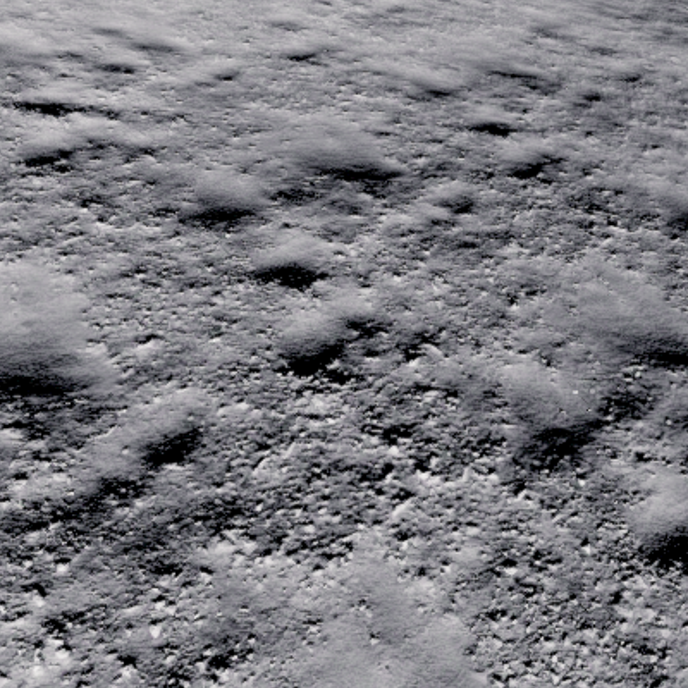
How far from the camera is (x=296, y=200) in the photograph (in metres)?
6.28

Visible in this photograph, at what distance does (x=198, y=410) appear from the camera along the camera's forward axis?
15.2 ft

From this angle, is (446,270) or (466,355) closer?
(466,355)

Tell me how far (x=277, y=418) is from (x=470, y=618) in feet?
6.56

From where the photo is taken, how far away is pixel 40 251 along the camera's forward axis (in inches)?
219

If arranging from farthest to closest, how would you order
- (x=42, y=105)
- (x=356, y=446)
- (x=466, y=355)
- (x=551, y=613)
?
1. (x=42, y=105)
2. (x=466, y=355)
3. (x=356, y=446)
4. (x=551, y=613)

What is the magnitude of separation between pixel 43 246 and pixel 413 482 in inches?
165

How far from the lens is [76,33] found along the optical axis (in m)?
8.04

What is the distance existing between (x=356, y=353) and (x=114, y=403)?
1.99m

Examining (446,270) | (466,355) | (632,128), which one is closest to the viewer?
(466,355)

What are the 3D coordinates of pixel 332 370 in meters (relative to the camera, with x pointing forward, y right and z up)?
(4.91, -0.07, -0.21)

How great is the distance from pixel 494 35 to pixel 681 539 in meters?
9.03

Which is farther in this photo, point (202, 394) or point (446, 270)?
point (446, 270)

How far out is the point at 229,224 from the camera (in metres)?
5.96

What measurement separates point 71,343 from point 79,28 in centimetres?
587

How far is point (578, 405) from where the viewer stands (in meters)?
4.81

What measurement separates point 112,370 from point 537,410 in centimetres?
360

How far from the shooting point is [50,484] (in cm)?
423

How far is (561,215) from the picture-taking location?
6.41 meters

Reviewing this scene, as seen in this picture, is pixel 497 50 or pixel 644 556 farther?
pixel 497 50

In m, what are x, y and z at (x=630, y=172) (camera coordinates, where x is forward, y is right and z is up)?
(7.09, 4.00, 2.39)

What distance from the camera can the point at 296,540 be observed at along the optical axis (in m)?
4.05

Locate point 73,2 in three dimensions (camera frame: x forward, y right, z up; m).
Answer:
(8.53, -4.20, 5.37)
